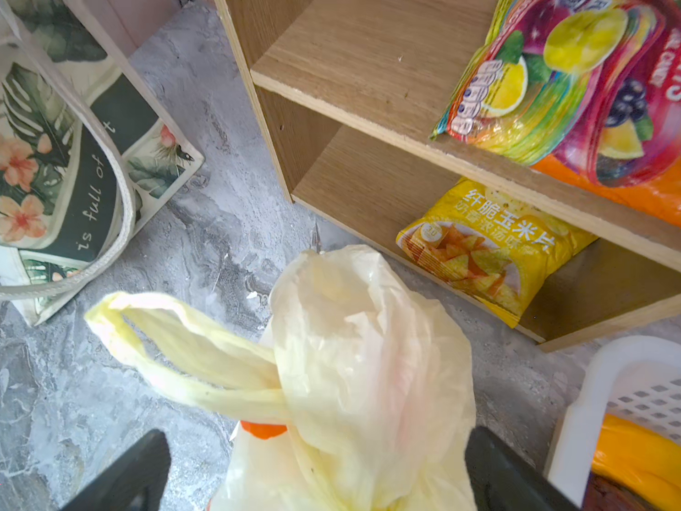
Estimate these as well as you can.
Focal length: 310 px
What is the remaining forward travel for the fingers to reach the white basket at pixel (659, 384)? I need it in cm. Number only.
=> 8.6
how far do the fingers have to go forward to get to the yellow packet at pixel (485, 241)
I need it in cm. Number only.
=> 21.4
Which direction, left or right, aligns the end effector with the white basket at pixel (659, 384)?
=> right
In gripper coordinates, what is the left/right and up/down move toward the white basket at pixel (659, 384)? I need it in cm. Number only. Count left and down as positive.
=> -23.1, 6.8
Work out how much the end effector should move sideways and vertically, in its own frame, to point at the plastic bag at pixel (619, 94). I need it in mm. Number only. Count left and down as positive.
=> -146, -92
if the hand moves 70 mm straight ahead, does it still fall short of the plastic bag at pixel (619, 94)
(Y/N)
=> Y
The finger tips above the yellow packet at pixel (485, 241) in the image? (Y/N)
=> N
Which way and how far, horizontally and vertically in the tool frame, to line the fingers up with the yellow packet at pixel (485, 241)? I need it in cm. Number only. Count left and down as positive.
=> -16.8, 2.3
